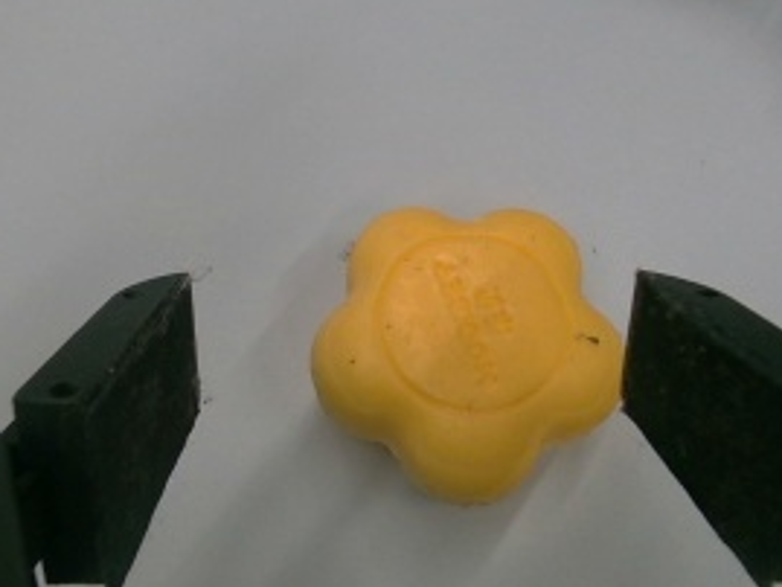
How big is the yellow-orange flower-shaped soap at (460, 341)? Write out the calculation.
Physical size ≈ 6.1 cm
Endpoints: (351, 426), (576, 252)
Size in pixels = √((576 − 351)² + (426 − 252)²) = 284 px
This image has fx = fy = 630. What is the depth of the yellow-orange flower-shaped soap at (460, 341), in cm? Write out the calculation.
Distance = focal length × physical size / size in pixels = 630 × 6.1 / 284 = 13.5 cm
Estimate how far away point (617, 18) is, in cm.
20.5
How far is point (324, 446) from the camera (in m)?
0.151
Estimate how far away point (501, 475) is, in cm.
12.0
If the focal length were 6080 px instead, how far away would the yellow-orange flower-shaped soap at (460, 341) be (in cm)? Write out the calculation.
Distance = focal length × physical size / size in pixels = 6080 × 6.1 / 284 = 130.6 cm
